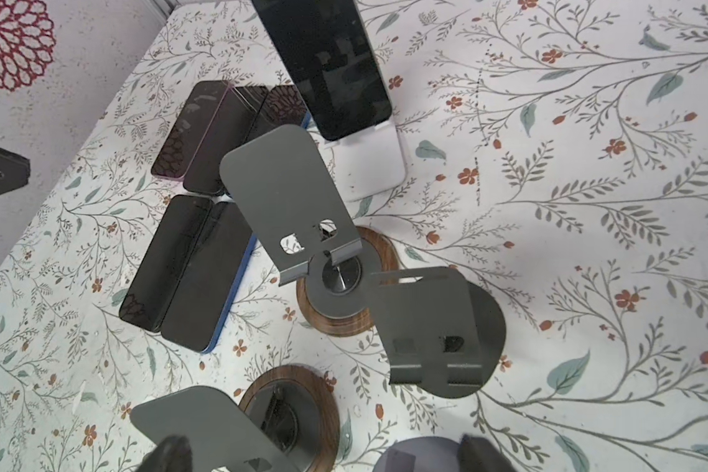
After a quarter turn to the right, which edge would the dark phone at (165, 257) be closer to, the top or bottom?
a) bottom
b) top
b) top

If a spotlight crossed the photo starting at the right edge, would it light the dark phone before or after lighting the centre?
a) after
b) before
a) after

